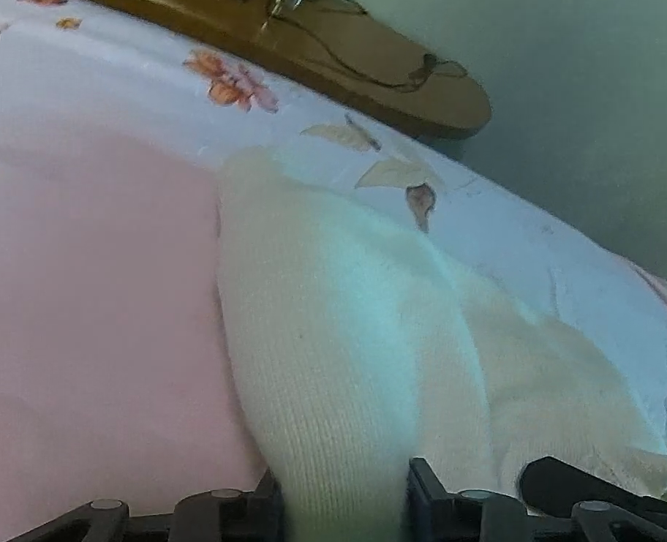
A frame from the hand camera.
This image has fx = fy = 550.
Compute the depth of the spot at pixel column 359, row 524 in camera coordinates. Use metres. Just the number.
0.119

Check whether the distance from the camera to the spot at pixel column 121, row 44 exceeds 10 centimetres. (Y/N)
Y

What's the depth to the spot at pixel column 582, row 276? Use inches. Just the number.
18.5

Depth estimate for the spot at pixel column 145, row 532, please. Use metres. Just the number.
0.086

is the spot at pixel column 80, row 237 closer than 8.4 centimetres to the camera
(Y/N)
N

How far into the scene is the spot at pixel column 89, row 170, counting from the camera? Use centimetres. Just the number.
22.5

